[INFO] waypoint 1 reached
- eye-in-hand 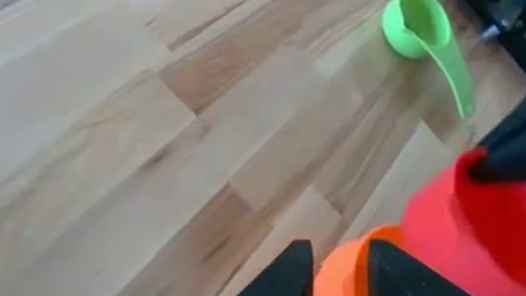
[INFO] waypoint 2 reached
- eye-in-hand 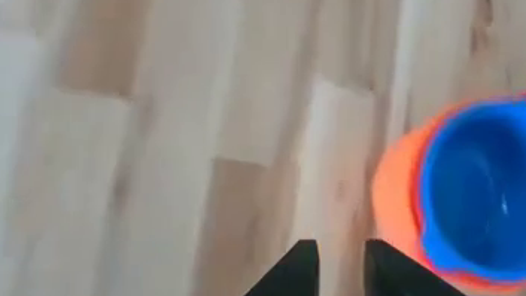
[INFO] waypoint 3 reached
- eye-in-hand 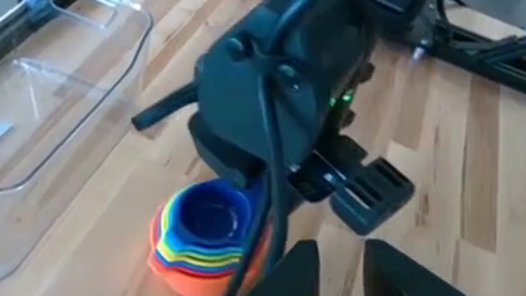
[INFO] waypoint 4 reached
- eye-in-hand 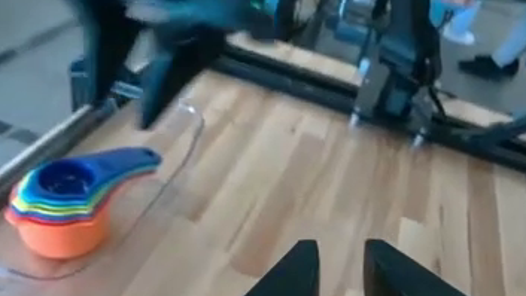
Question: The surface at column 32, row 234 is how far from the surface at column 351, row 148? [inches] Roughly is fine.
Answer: 17

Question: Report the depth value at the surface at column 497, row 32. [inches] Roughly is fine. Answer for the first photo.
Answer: 21

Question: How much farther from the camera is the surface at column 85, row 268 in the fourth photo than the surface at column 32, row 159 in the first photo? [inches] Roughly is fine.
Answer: 8

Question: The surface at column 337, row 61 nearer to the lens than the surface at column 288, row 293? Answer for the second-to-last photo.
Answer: nope

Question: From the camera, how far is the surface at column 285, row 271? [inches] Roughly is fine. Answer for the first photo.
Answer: 3

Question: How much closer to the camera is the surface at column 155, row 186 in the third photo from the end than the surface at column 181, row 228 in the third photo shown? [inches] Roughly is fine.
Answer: 4

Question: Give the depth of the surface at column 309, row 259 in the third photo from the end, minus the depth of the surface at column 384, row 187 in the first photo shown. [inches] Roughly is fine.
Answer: -12

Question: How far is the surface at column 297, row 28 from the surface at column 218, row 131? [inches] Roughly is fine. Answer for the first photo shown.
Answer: 5

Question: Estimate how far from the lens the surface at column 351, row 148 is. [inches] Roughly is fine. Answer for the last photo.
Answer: 28

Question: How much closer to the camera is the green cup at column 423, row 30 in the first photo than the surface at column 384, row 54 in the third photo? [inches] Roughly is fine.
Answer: 8

